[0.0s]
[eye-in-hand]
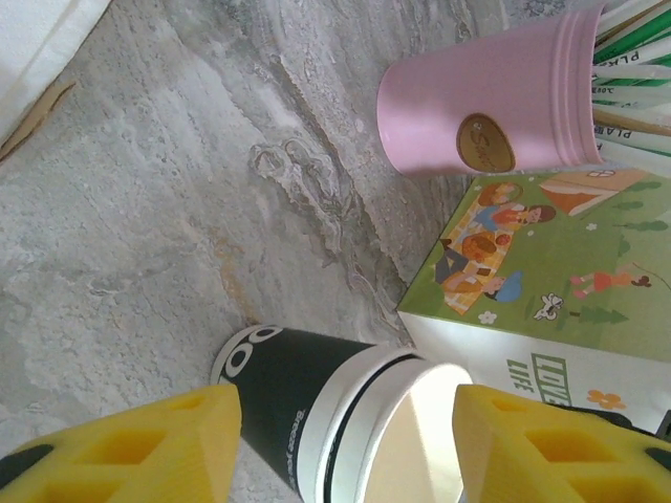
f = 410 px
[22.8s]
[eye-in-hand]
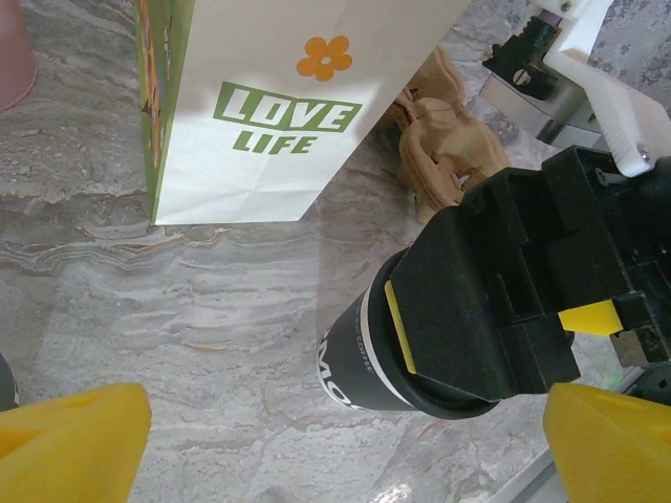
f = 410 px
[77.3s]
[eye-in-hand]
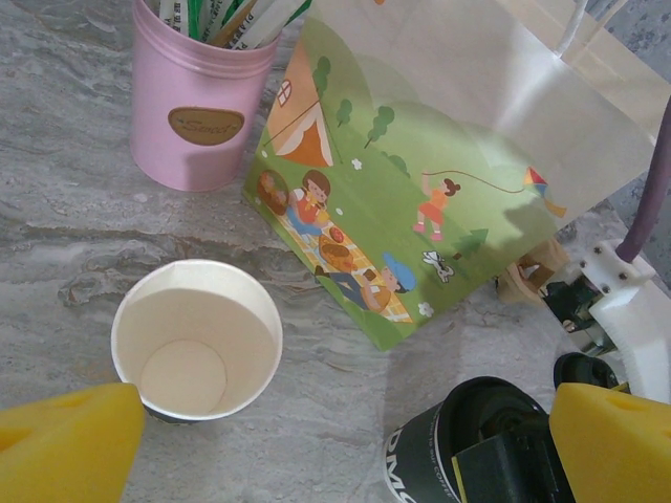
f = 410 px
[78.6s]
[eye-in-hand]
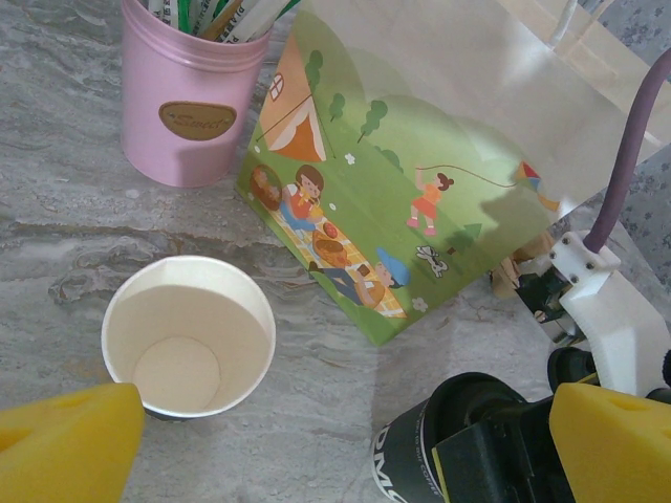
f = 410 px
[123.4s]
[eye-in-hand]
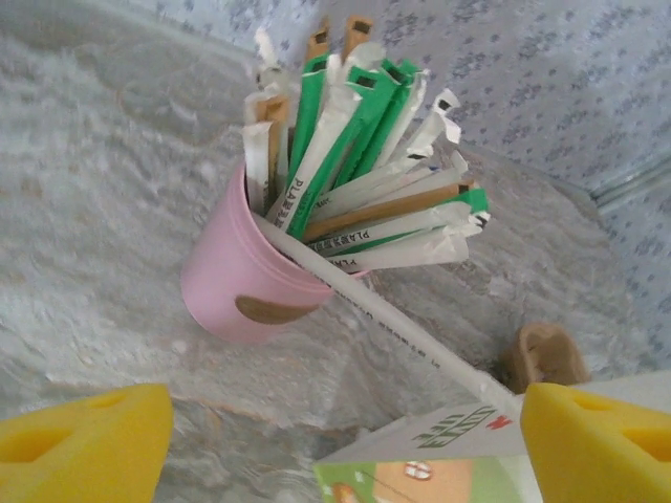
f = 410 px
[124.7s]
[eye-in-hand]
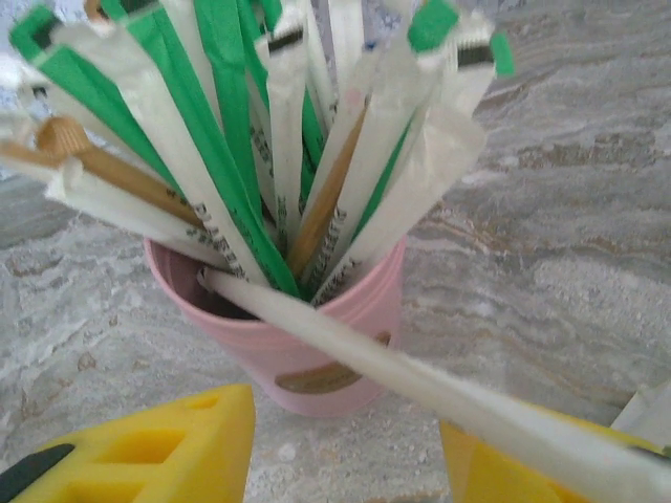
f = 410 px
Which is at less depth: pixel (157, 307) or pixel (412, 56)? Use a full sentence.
Between pixel (157, 307) and pixel (412, 56), the one closer to the camera is pixel (412, 56).
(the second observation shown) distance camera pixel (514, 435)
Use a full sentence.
Pixel (514, 435) has a depth from the camera of 33.6 centimetres.
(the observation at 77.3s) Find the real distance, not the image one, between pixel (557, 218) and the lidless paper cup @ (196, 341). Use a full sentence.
Taking depth into account, pixel (557, 218) and the lidless paper cup @ (196, 341) are 26.2 centimetres apart.
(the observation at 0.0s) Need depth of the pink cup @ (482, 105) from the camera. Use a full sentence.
The pink cup @ (482, 105) is at a depth of 28.2 centimetres.
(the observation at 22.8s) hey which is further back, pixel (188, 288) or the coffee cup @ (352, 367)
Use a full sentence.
For pixel (188, 288) versus the coffee cup @ (352, 367), the deeper object is pixel (188, 288).
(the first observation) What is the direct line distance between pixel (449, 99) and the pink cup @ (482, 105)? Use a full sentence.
Measured point to point, pixel (449, 99) and the pink cup @ (482, 105) are 2.7 centimetres apart.
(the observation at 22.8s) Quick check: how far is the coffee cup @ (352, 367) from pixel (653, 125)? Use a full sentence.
The estimated distance from pixel (653, 125) to the coffee cup @ (352, 367) is 16.7 centimetres.
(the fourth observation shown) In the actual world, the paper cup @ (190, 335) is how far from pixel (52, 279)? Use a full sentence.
distance from the paper cup @ (190, 335) to pixel (52, 279) is roughly 10.9 centimetres
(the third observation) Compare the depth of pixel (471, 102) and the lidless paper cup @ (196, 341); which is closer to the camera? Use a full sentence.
When pixel (471, 102) and the lidless paper cup @ (196, 341) are compared by distance to the camera, the closer is pixel (471, 102).
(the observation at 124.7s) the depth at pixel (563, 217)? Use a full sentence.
In camera coordinates, pixel (563, 217) has a depth of 32.4 centimetres.
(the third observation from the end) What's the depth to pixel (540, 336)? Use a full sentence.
By my estimate, pixel (540, 336) is 48.0 centimetres from the camera.
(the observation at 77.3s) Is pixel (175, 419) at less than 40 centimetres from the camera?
yes
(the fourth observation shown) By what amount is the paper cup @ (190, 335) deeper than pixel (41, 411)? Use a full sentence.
Along the optical axis, the paper cup @ (190, 335) is offset behind pixel (41, 411) by 23.6 centimetres.
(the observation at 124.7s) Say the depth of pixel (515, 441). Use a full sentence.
Relative to the camera, pixel (515, 441) sits at a depth of 6.7 centimetres.
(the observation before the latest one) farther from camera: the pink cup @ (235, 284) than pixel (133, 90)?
no
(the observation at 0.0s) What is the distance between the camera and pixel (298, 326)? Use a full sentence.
Pixel (298, 326) has a depth from the camera of 28.9 centimetres.
